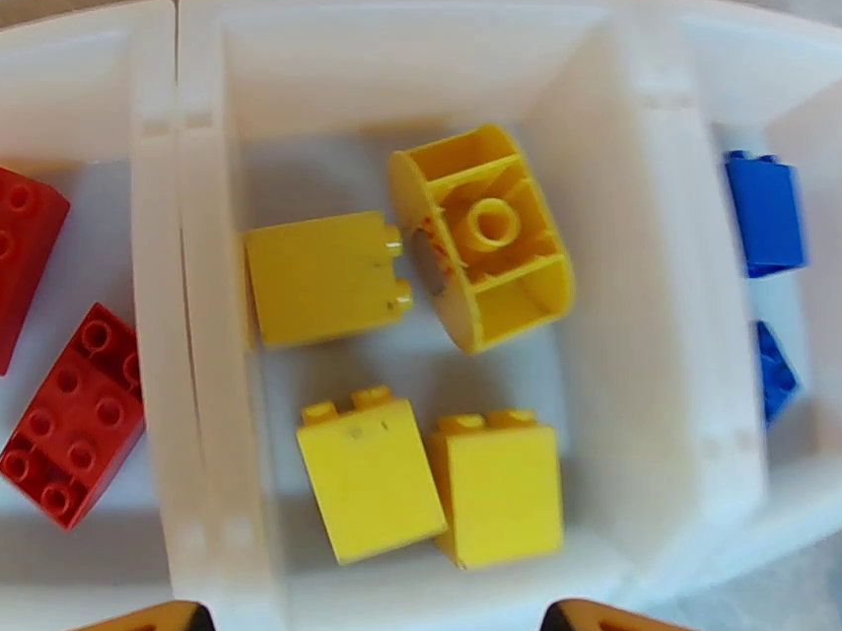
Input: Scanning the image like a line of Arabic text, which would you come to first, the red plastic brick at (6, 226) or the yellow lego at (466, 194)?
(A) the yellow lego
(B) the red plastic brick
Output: (A) the yellow lego
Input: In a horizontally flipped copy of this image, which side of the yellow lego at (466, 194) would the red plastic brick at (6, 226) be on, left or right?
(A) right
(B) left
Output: (A) right
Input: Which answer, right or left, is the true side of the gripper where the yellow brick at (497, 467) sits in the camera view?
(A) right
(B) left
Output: (A) right
